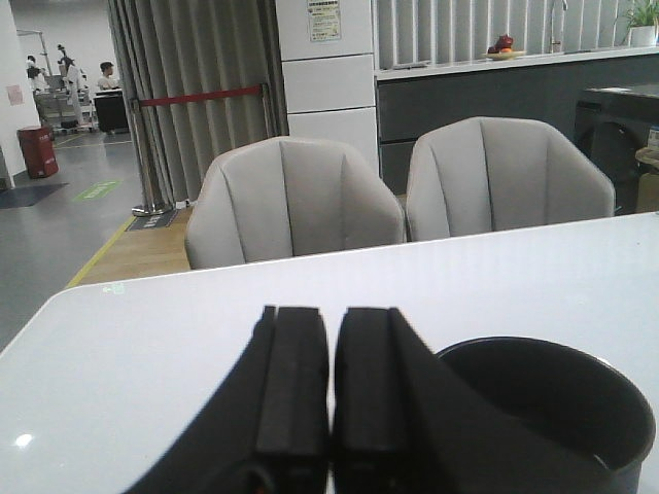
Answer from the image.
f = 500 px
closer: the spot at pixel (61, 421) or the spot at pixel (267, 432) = The spot at pixel (267, 432)
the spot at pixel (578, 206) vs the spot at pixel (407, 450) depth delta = 1101 mm
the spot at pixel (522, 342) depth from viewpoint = 459 mm
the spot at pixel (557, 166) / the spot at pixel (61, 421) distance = 1111 mm
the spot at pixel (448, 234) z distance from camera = 1225 mm
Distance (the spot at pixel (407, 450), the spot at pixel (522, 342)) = 420 mm
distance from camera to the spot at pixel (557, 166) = 1203 mm
